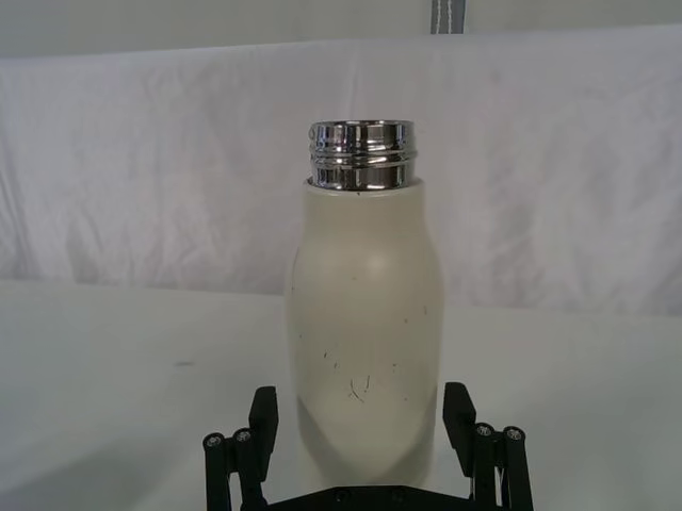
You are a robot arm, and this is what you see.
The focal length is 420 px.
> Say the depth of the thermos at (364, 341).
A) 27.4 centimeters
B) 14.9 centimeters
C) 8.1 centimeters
B) 14.9 centimeters
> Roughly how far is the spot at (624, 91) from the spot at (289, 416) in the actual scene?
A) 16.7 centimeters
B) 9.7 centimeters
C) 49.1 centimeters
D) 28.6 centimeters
C) 49.1 centimeters
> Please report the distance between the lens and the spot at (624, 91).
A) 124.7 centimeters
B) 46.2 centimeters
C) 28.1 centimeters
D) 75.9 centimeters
B) 46.2 centimeters
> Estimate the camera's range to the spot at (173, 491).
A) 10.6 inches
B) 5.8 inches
A) 10.6 inches
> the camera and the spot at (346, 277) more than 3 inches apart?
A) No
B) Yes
B) Yes
